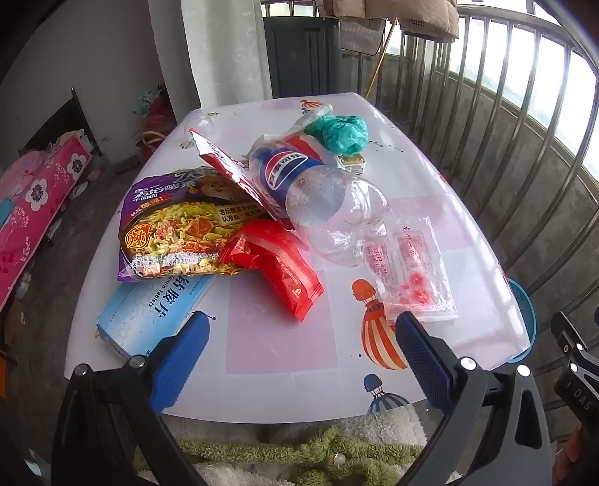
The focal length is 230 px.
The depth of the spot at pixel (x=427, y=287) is 20.6 centimeters.
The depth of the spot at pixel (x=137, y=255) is 15.5 centimeters.
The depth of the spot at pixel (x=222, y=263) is 19.9 centimeters.
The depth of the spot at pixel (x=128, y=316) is 15.9 centimeters.
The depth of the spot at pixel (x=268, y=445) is 15.7 centimeters.
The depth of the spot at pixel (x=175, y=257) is 17.6 centimeters.
